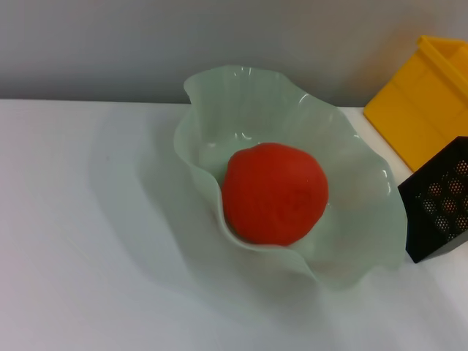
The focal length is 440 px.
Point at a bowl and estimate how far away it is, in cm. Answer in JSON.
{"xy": [244, 106], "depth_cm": 41.1}
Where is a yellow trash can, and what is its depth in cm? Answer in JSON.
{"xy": [418, 111], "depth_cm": 53.5}
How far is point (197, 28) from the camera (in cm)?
38.8
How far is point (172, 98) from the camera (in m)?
0.447
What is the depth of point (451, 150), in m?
0.408
